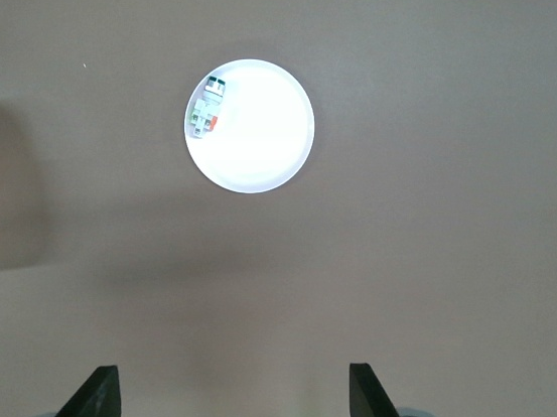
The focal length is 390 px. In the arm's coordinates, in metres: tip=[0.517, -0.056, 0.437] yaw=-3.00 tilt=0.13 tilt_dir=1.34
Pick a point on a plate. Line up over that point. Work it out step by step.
Plate: pixel (256, 147)
Where the gripper would land: (263, 202)
Offset right in the image ≈ -0.010 m
Offset up in the image ≈ 0.082 m
Image right, in the arm's axes = (cos(yaw), sin(yaw)) = (cos(-3.00), sin(-3.00)) = (-0.990, -0.141)
Image up, in the arm's axes = (-sin(yaw), cos(yaw)) = (0.141, -0.990)
Move = offset right × image right + offset up × image up = -0.010 × (-0.990, -0.141) + 0.082 × (0.141, -0.990) = (0.021, -0.080) m
New position = tip + move = (0.517, -0.056) + (0.021, -0.080) = (0.538, -0.136) m
Length of the move = √(0.021² + (-0.080)²) = 0.083 m
Lined up before the move (within 0.02 m)? 0.083 ≥ 0.02, so no
